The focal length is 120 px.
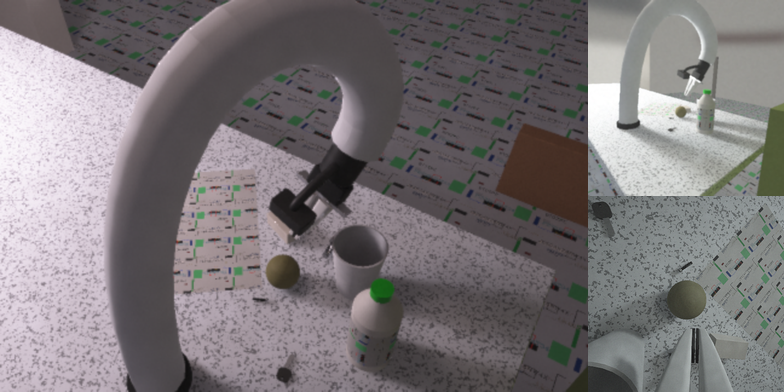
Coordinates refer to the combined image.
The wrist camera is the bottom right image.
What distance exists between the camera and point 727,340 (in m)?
0.190

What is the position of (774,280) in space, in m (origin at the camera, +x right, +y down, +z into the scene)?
(0.189, -0.028, 0.231)

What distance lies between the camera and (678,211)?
0.193 meters

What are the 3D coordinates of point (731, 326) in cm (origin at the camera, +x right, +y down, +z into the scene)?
(8.9, 6.3, 21.9)

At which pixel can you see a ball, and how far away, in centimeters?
[686,300], 14.4 centimeters

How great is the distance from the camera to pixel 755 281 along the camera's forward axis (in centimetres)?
22.3

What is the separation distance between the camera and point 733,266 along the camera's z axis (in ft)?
0.700

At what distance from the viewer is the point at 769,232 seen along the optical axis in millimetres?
224

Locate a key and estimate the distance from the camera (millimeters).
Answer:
(604, 215), 173 millimeters

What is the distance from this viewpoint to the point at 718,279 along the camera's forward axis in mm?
209

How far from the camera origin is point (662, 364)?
0.200m

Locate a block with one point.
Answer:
(730, 346)

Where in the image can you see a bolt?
(685, 266)

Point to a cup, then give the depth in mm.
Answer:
[598,381], 157 mm

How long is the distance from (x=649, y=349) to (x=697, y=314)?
0.344 ft

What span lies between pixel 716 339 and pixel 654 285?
0.132 m

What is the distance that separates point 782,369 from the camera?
9.74 inches
